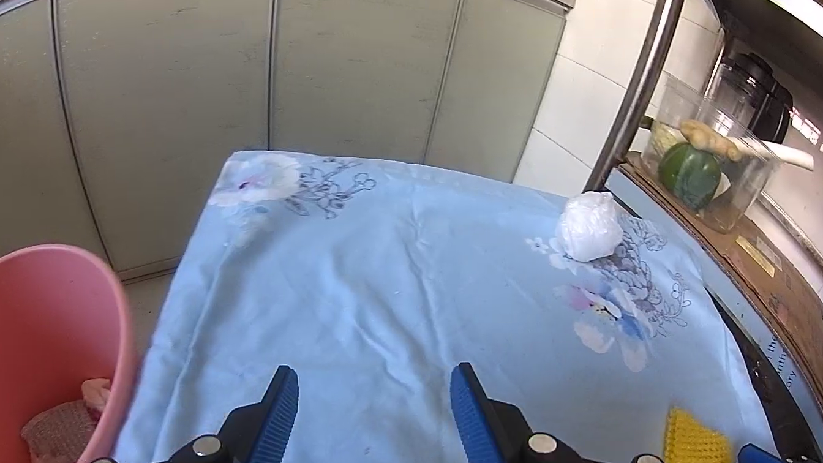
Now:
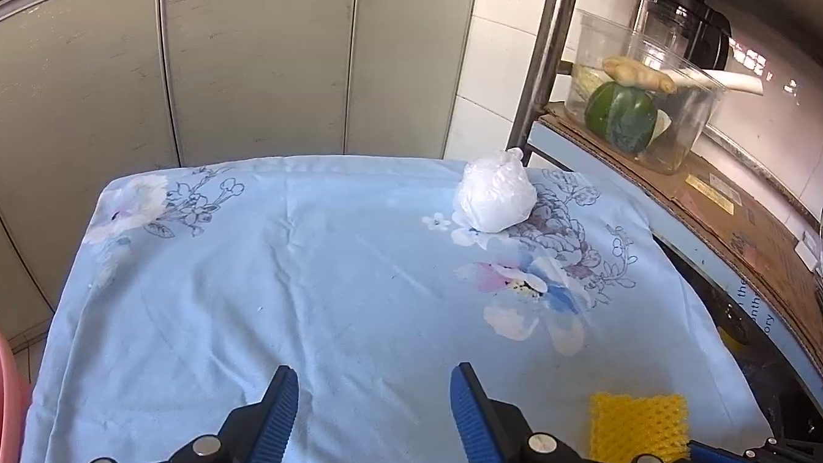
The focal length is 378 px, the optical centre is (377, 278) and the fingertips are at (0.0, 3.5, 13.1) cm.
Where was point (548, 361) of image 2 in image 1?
[619, 373]
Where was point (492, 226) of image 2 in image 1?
[582, 256]
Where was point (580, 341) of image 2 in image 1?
[643, 362]
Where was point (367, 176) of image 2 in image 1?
[483, 194]
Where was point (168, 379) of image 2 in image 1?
[312, 341]
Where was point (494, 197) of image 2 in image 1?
[590, 232]
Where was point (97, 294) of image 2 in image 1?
[235, 254]
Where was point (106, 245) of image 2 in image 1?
[241, 211]
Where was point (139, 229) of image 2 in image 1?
[276, 202]
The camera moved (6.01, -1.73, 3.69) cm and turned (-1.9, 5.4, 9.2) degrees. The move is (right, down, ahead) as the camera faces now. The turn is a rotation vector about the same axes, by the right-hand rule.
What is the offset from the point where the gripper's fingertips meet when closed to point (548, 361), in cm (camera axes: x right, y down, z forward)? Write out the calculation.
In image 1: (619, 373)
Lens distortion: too large to triangulate
Depth ≈ 21.3 cm
Right of the camera ≈ 10.6 cm
Down from the camera ≈ 5.1 cm
From the fingertips = (right, down, depth) - fingertips = (10.6, 5.1, 21.3) - (0.0, 3.5, 13.1) = (10.6, 1.6, 8.2) cm
Between the fingers? no
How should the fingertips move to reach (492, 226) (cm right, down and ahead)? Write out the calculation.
In image 1: (582, 256)
Lens distortion: too large to triangulate
Depth ≈ 27.5 cm
Right of the camera ≈ 8.7 cm
Down from the camera ≈ -3.9 cm
From the fingertips = (right, down, depth) - fingertips = (8.7, -3.9, 27.5) - (0.0, 3.5, 13.1) = (8.7, -7.4, 14.4) cm
Between the fingers? no
